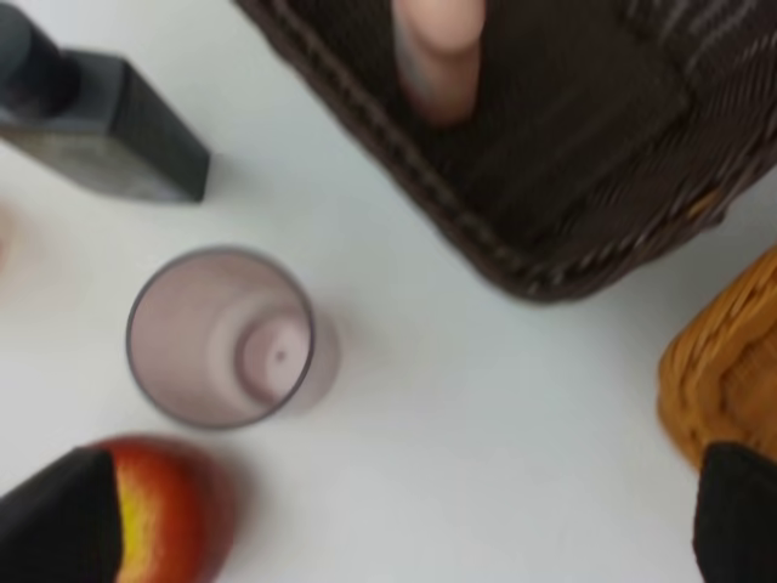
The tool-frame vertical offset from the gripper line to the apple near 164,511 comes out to 4.5 inches down.
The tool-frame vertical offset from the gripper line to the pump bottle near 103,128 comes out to 1.1 inches up.
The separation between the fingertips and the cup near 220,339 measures 9.5 inches.
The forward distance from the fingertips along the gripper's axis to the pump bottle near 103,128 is 7.0 inches.
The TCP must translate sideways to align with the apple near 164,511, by 3.6 inches to the left.
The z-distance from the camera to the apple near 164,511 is 11.4 inches.
